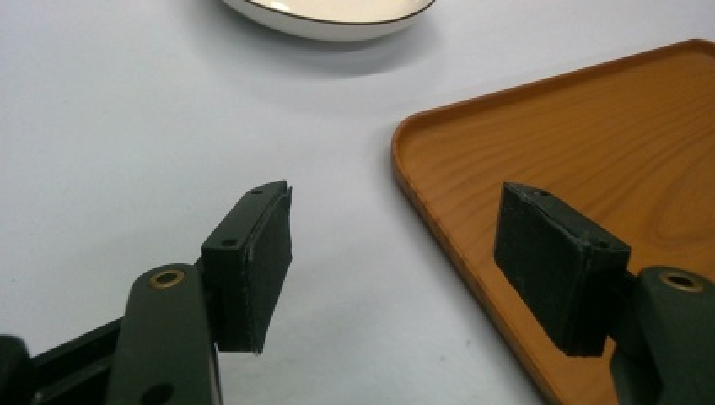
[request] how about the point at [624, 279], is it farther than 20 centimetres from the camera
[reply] no
